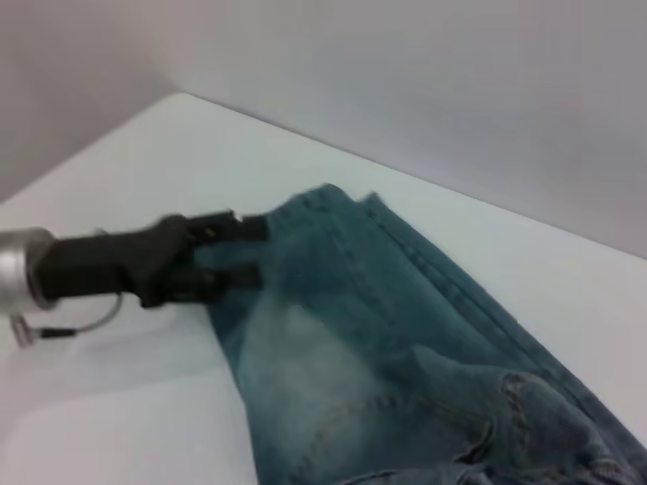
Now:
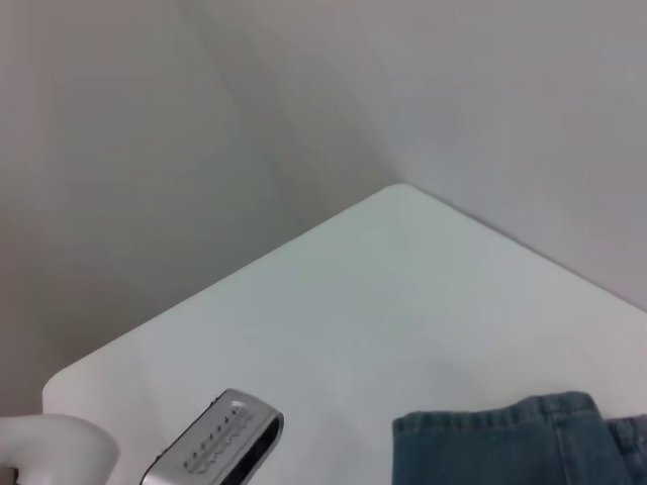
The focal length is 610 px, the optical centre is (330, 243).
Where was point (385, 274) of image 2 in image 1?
[166, 176]
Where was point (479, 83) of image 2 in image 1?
out of view
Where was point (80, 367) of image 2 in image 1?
out of view
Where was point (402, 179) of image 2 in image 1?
[180, 89]
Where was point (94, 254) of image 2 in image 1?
out of view
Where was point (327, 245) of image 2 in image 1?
[104, 159]
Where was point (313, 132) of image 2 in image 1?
[82, 50]
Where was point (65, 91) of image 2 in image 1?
out of view
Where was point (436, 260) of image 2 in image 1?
[215, 155]
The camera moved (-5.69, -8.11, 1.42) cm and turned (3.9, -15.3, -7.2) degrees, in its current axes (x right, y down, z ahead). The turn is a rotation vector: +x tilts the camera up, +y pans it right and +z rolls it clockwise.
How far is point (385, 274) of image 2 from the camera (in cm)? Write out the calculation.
In image 1: (166, 176)
Lens distortion: small
Without the rotation = (166, 176) rotated by (-3.9, 15.3, 7.2) degrees = (339, 210)
Parallax in y = 210 - 274 = -64 px
Pixels from centre = 210 - 243 = -33 px
Depth = (focal length * move down - pixels from centre * move ahead) / parallax = (610 * (-8.11) - (-33) * 1.42) / (-64) = (-4947.1 - (-46.86)) / (-64) = -4900.24 / (-64) = 76.6 cm
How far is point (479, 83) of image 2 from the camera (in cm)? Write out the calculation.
In image 1: out of view, so can't triangulate
Depth ≈ 59.1 cm
